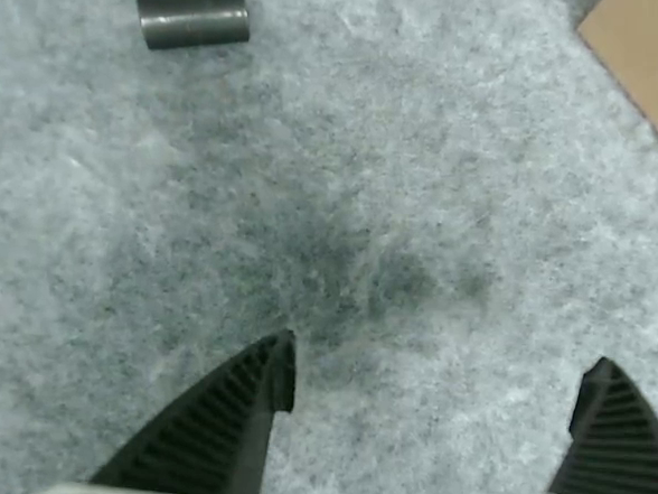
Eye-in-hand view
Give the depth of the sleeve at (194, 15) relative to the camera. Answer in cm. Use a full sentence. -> The sleeve at (194, 15) has a depth from the camera of 16 cm.
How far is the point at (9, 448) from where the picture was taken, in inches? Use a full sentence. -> Looking through the camera, the point at (9, 448) is about 5 in away.
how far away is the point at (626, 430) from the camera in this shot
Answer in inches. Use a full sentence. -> Seen from the camera, the point at (626, 430) lies at a depth of 4 in.
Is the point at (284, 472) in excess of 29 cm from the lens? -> no
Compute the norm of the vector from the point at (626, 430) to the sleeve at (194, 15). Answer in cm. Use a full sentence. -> The vector from the point at (626, 430) to the sleeve at (194, 15) has a length of 16 cm.
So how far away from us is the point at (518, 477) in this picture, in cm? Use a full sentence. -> From the lens, the point at (518, 477) is about 15 cm away.
